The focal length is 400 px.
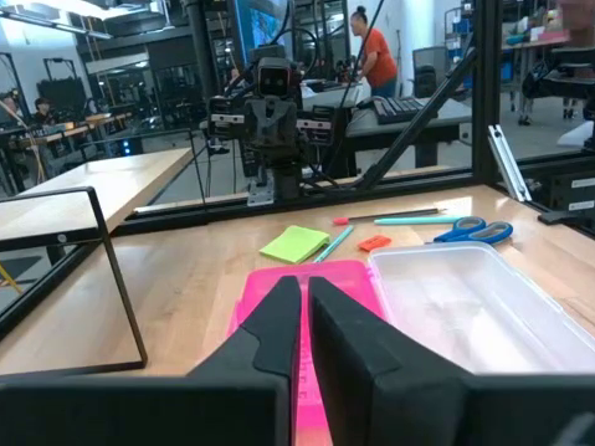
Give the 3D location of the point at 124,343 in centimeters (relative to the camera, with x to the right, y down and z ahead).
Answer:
(-18.6, 13.0, 41.7)

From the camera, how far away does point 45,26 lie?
154.92 inches

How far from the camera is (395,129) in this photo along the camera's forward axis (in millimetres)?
1080

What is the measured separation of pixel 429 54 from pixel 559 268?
4204mm

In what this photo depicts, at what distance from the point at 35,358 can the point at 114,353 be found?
9.3 cm

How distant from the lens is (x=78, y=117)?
13.576ft

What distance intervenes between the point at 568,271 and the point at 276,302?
0.465 m

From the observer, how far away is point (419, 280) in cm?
46.6

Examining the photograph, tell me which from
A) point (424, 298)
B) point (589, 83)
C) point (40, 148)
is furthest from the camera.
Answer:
point (40, 148)

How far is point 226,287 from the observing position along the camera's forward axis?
20.06 inches

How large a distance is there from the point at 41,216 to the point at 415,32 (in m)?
4.855

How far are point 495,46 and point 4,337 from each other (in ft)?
2.728

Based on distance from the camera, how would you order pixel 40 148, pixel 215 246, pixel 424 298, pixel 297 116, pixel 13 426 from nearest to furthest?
pixel 13 426
pixel 424 298
pixel 297 116
pixel 215 246
pixel 40 148

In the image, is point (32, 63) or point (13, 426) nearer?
point (13, 426)

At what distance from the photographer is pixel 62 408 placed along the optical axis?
0.112 feet

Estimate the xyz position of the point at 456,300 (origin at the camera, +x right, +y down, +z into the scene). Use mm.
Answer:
(162, 79, 422)

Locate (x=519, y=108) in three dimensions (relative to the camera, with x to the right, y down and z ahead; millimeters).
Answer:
(2649, -1367, 4990)

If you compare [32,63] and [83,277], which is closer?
[83,277]

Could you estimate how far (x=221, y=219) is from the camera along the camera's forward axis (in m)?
0.759

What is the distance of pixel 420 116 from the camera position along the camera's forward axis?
2.388 feet

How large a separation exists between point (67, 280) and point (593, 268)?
2.247 feet

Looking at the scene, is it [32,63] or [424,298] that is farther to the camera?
[32,63]

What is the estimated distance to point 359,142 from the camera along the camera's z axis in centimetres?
110.9
